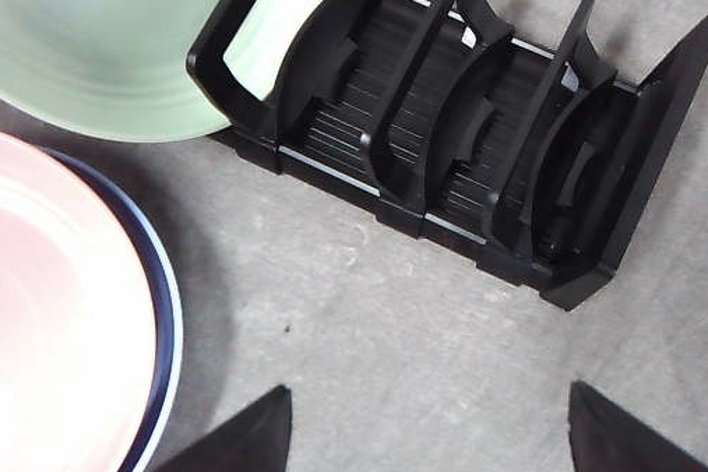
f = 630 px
Question: Out of the blue plate at pixel (162, 284) and the green plate at pixel (91, 10), which is closer to where the gripper's fingertips are?
Answer: blue plate

Question: For the pink plate at pixel (60, 310) and the black dish rack at pixel (495, 147), which is farther from the gripper's fingertips?
Answer: pink plate

